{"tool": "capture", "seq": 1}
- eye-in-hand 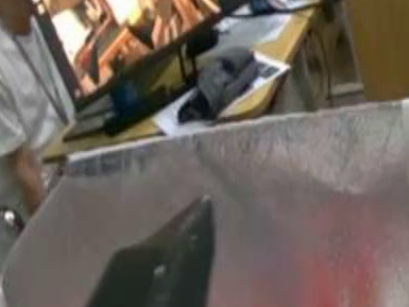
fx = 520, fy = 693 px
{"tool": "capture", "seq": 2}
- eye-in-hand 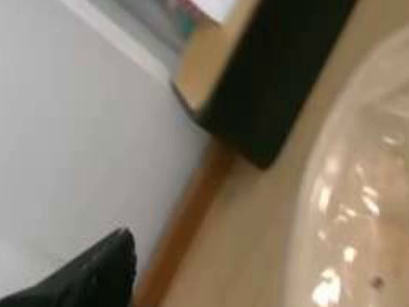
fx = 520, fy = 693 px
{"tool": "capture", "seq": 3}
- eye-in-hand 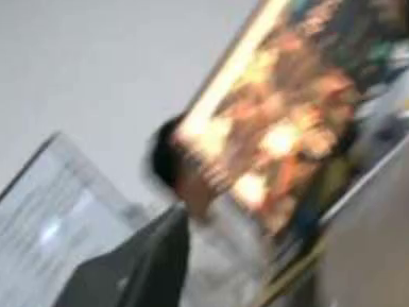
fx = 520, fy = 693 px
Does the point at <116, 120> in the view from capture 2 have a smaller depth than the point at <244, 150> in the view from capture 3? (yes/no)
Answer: yes
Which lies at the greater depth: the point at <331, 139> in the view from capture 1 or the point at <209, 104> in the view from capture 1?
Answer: the point at <209, 104> in the view from capture 1
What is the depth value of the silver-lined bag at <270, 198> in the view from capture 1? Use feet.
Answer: 1.0 feet
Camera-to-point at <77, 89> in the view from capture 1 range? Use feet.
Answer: 4.2 feet
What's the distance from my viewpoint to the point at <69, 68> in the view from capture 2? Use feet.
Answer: 1.6 feet
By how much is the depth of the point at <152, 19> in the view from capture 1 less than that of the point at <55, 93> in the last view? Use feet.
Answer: 6.1 feet
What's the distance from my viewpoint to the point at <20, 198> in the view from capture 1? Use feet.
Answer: 5.8 feet
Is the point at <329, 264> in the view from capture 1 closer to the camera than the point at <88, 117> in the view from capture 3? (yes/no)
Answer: yes
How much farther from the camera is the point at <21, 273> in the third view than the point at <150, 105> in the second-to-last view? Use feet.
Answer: 6.8 feet
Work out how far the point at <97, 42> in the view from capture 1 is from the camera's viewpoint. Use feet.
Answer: 4.2 feet
